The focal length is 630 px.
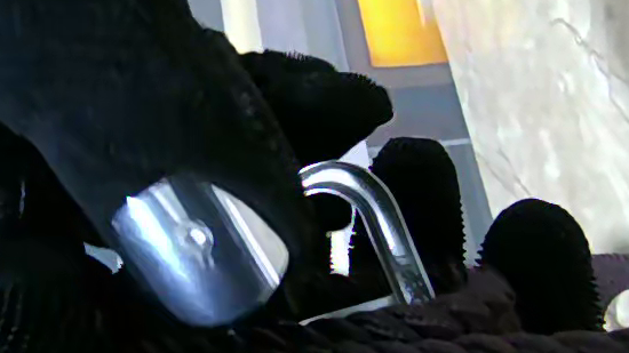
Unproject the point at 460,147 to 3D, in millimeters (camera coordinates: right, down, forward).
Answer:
(114, -21, 524)

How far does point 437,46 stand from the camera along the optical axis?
56.0 centimetres

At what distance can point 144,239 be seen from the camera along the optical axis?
0.062 metres

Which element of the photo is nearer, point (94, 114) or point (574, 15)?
point (94, 114)

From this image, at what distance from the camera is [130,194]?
0.200 ft

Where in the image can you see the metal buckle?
(368,224)

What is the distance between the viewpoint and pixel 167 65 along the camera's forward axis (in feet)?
0.199

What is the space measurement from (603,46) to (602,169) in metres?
0.059

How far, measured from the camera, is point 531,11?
38.4 centimetres

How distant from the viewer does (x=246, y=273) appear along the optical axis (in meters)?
0.063

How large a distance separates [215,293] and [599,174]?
30.8cm

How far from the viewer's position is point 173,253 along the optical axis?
2.43 inches

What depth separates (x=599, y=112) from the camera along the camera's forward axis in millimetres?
325

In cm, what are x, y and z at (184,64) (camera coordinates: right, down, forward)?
(-1.3, -1.1, 6.1)

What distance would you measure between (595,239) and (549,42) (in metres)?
0.109
